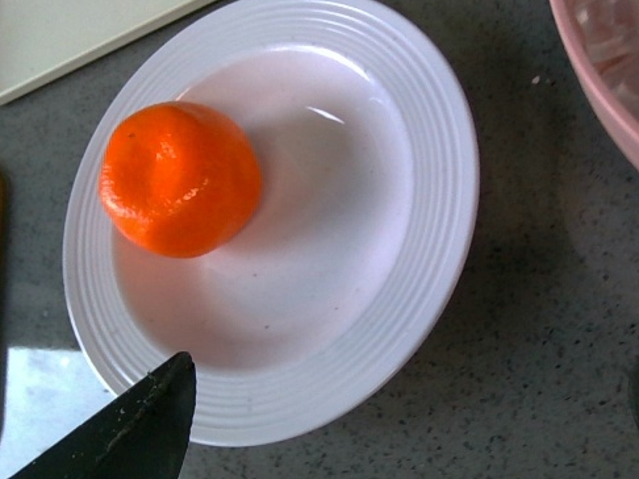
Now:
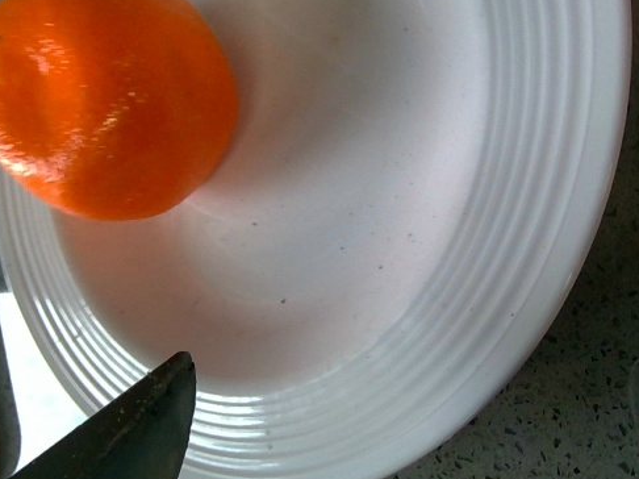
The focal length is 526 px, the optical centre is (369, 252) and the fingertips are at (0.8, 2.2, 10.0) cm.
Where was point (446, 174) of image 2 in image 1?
[383, 256]
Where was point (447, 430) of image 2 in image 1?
[366, 394]
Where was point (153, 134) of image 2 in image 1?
[212, 206]
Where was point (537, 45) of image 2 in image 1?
[436, 196]
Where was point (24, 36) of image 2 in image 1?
[150, 137]
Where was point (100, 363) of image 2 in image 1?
[129, 352]
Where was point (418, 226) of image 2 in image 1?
[363, 284]
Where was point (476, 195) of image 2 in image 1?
[397, 267]
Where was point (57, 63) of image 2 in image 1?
[167, 156]
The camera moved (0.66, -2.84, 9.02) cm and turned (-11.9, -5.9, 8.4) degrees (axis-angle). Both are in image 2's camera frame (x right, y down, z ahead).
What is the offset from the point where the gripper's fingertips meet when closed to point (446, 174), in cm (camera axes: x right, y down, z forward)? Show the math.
Same point in image 1: (383, 256)
Lens distortion: small
Corrected for the turn = (383, 256) rotated by (11.9, 5.9, -8.4) degrees = (431, 139)
Shift in y = 139 − 174 = -35 px
Pixels from centre = 139 − 252 = -113 px
Depth = (focal length × move down − pixels from centre × move ahead) / shift = (526 × (-2.84) − (-113) × 9.02) / (-35) = (-1493.84 − (-1019.26)) / (-35) = -474.58 / (-35) = 13.6 cm
Right of the camera = (x − centre x) × depth / focal length = (446 − 369) × 13.6 / 526 = 2.0 cm
Down from the camera = (y − centre y) × depth / focal length = (174 − 252) × 13.6 / 526 = -2.0 cm
Offset = (right, down, depth) − fingertips = (2.0, -2.0, 13.6) − (0.8, 2.2, 10.0) = (1.2, -4.2, 3.6) cm
Would closing now pinch that exact spot? no
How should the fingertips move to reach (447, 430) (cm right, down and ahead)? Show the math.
Same point in image 1: (366, 394)
Lens distortion: small
Corrected for the turn = (366, 394) rotated by (11.9, 5.9, -8.4) degrees = (432, 277)
Shift in y = 277 − 430 = -153 px
Pixels from centre = 277 − 252 = 25 px
Depth = (focal length × move down − pixels from centre × move ahead) / shift = (526 × (-2.84) − 25 × 9.02) / (-153) = (-1493.84 − 225.5) / (-153) = -1719.34 / (-153) = 11.2 cm
Right of the camera = (x − centre x) × depth / focal length = (447 − 369) × 11.2 / 526 = 1.7 cm
Down from the camera = (y − centre y) × depth / focal length = (430 − 252) × 11.2 / 526 = 3.8 cm
Offset = (right, down, depth) − fingertips = (1.7, 3.8, 11.2) − (0.8, 2.2, 10.0) = (0.9, 1.6, 1.2) cm
Would closing now pinch that exact spot? no
